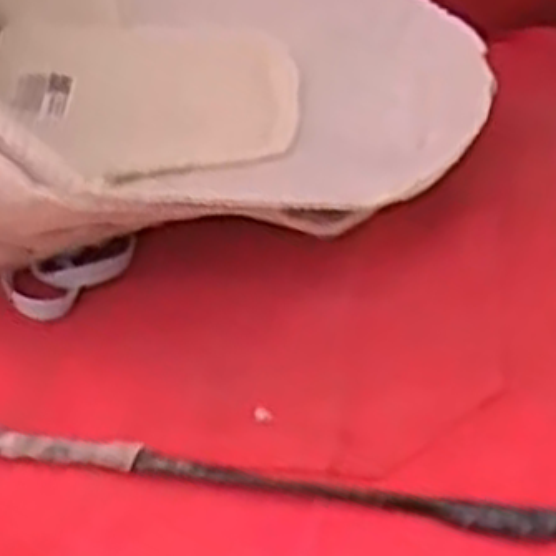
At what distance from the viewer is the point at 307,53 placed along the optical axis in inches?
21.05

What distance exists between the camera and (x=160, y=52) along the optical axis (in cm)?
54.2

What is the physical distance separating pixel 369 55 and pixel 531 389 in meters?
0.162

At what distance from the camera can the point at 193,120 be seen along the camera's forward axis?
51.9 cm

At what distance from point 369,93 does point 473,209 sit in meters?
0.064

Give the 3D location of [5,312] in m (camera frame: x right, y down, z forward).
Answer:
(-0.110, 0.014, 0.503)

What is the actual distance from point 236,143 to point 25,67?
3.74 inches

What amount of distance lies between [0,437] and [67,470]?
1.16 inches

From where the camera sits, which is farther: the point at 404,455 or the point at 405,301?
the point at 405,301

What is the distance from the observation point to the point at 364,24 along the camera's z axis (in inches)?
21.05

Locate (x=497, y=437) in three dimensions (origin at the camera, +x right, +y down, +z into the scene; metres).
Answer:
(0.077, 0.056, 0.439)

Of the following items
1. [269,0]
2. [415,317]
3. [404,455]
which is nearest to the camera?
[404,455]

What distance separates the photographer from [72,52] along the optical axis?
1.769 ft

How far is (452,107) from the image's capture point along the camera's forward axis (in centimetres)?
51.3

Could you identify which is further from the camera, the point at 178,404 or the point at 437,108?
the point at 437,108

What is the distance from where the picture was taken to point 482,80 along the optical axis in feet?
1.679

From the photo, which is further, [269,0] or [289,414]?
[269,0]

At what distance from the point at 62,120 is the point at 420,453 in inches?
7.95

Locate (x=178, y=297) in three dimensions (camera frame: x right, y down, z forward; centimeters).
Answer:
(-4.0, 0.8, 50.2)

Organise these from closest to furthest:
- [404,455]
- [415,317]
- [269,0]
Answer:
1. [404,455]
2. [415,317]
3. [269,0]

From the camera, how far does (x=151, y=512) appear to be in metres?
0.427

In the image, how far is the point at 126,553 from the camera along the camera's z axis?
16.32 inches

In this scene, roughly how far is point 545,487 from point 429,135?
0.160 meters
